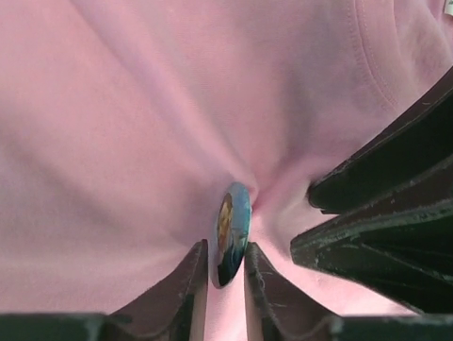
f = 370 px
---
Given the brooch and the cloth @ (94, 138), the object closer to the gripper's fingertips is the brooch.
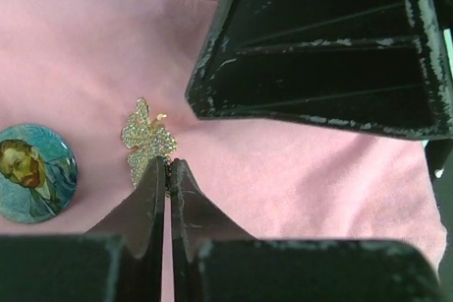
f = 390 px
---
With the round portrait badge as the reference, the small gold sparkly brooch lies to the right in the picture.
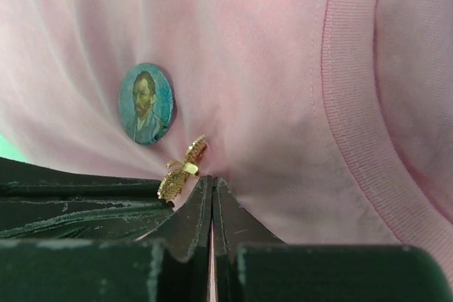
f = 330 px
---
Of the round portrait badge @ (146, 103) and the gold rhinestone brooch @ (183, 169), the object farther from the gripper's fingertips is the round portrait badge.
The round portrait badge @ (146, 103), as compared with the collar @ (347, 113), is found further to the left in the image.
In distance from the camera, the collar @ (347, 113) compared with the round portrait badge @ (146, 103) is closer.
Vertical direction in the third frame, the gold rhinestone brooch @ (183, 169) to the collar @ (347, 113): up.
